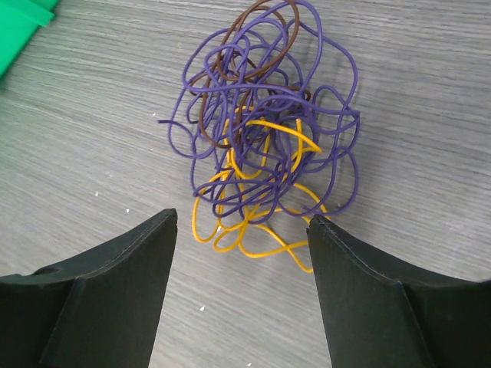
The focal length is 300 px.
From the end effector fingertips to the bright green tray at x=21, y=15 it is 24.9 centimetres.
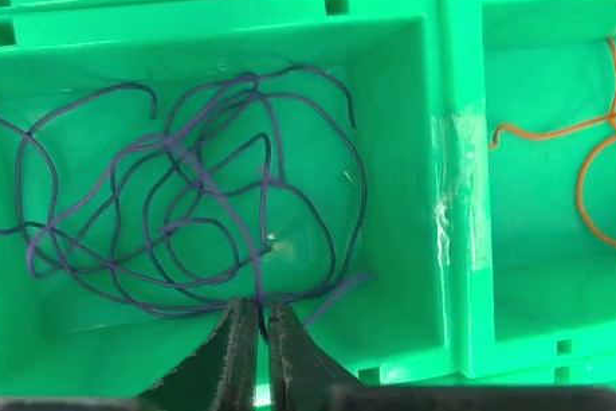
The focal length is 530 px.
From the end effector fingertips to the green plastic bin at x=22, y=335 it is 10.8 centimetres.
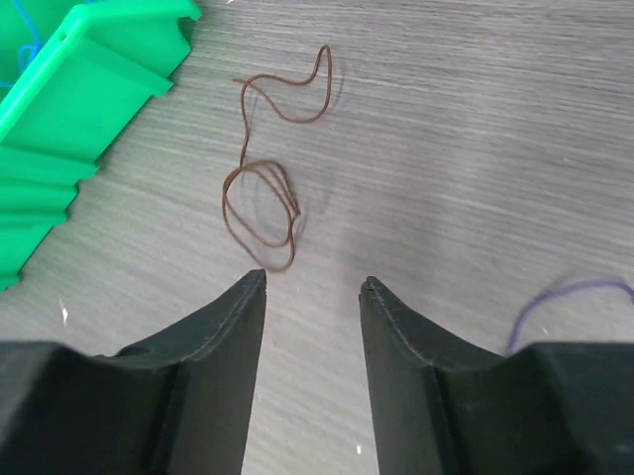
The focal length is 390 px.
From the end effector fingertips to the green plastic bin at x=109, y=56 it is 18.5 centimetres.
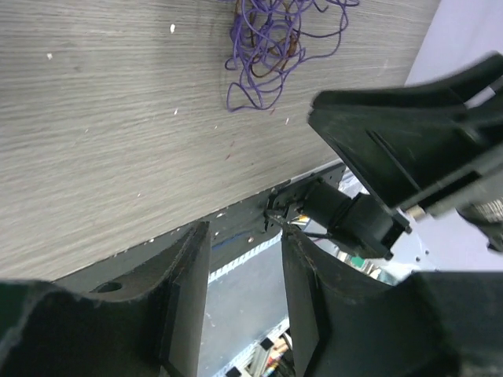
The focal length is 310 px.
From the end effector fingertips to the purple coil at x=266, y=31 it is 20.2 centimetres.
